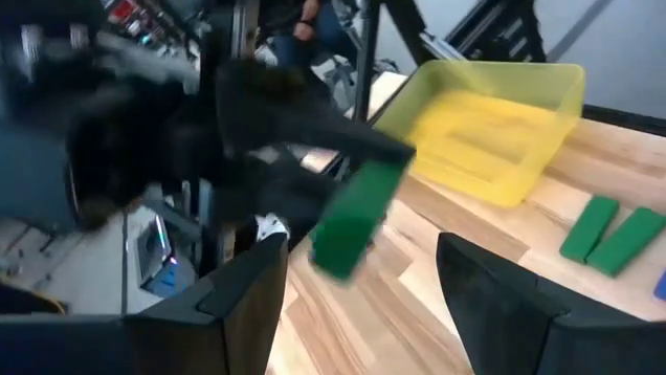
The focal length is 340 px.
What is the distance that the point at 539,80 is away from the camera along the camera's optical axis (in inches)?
17.55

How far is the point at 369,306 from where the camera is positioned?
45.9 cm

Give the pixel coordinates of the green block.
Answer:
[352,217]

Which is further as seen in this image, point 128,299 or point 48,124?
point 128,299

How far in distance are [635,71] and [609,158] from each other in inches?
55.24

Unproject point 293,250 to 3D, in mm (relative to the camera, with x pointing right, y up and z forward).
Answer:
(-70, -114, 610)

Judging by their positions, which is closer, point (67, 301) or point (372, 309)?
point (372, 309)

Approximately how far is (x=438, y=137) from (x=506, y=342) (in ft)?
1.710

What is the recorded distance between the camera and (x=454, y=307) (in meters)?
0.094

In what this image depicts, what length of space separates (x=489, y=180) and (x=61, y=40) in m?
0.460

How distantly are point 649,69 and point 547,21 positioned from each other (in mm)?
641

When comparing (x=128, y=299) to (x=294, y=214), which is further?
(x=128, y=299)

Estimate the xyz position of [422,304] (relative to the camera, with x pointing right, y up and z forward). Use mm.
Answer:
(111, -145, 418)

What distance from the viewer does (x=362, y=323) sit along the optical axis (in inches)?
17.73

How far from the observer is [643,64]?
135.8cm

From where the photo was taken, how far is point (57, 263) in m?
4.309

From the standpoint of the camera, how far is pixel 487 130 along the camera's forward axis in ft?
1.676

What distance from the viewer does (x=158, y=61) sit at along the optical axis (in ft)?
0.525
